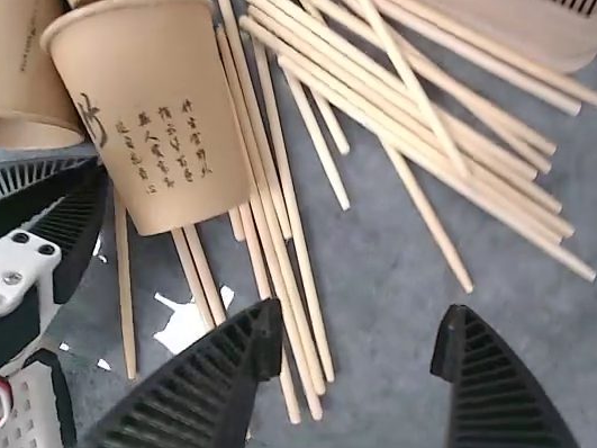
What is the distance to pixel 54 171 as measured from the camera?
24.6cm

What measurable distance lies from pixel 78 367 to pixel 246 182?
0.474 ft

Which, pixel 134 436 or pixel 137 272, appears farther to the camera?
pixel 137 272

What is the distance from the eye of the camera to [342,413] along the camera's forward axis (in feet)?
0.91

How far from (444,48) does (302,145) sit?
86mm

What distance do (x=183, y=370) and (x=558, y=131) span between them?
22.9 centimetres

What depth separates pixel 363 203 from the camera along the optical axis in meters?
0.27

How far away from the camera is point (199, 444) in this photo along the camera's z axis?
0.278 feet

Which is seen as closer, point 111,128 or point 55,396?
point 111,128

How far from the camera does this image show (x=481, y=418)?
90 mm

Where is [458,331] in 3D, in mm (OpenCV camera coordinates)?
(37, 25, 118)

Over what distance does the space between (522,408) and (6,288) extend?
0.17 metres

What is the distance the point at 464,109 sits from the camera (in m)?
0.26

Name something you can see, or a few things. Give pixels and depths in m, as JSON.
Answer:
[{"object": "printed cup", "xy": [148, 110], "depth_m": 0.205}, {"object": "chopsticks", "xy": [401, 88], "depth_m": 0.250}]

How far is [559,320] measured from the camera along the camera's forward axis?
0.26 meters

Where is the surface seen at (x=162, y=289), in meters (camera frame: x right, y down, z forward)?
(-0.074, 0.036, 0.278)

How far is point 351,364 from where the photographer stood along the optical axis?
273mm

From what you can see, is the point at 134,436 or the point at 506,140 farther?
the point at 506,140
